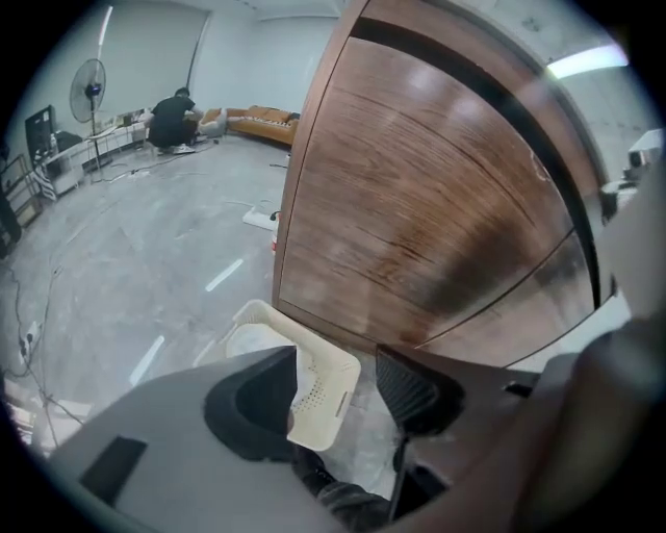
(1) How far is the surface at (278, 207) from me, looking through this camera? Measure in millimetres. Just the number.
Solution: 1051
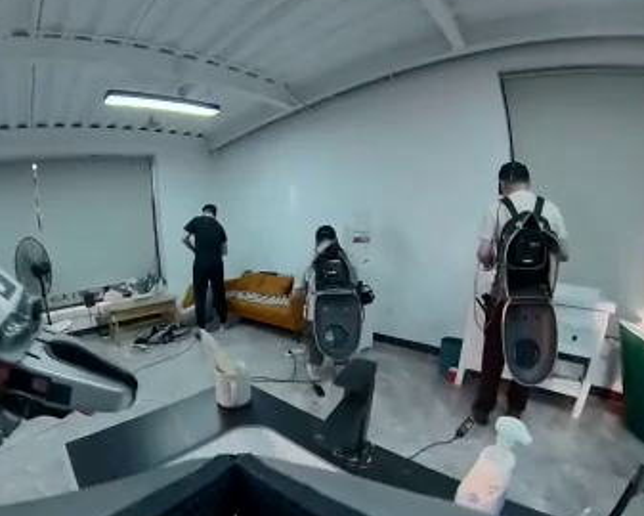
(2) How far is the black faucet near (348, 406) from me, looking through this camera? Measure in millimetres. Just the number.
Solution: 448
